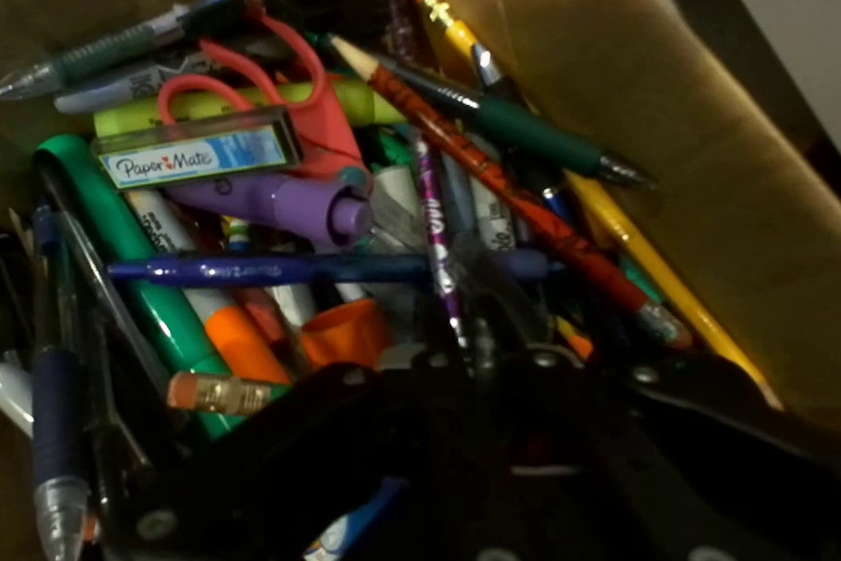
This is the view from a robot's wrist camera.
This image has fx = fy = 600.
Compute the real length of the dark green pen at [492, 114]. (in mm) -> 77 mm
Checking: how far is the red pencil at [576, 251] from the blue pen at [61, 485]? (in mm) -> 148 mm
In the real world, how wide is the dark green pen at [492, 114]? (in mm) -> 13 mm
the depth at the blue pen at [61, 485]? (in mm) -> 126 mm
